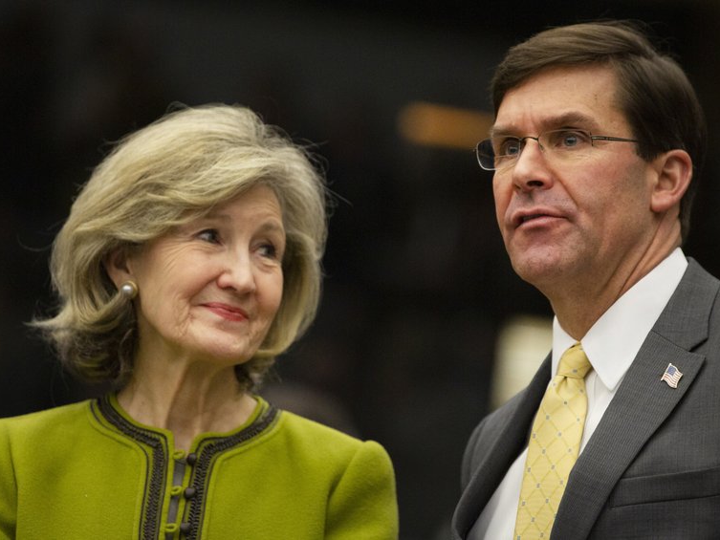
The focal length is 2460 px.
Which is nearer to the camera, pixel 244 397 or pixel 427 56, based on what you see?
pixel 244 397

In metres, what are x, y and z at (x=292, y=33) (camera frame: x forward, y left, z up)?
(13.27, 0.37, 1.27)

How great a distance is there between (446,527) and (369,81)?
2.48 meters

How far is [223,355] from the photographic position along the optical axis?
6.91 m

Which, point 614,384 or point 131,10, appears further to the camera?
point 131,10

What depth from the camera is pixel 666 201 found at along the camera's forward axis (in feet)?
22.3

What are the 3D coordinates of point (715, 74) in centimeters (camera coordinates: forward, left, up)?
(1427, -206, 114)

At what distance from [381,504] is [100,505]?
807 mm

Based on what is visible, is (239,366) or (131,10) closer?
(239,366)

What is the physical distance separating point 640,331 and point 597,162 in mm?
492

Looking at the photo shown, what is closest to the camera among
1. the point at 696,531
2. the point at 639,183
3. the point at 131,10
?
the point at 696,531

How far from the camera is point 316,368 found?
43.6ft

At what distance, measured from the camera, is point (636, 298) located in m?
6.60

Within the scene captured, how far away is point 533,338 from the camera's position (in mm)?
13913

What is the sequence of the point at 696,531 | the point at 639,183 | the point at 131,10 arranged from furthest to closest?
the point at 131,10 → the point at 639,183 → the point at 696,531

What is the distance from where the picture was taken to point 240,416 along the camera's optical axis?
23.6 ft

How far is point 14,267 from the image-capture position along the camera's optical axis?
12.2 m

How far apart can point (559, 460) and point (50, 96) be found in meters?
6.54

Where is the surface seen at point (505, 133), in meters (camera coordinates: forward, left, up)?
(7.09, -0.42, 0.39)

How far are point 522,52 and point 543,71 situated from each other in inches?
6.3

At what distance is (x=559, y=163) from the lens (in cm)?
674

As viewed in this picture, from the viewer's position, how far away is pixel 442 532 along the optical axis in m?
13.2

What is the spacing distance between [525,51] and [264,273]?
99 cm
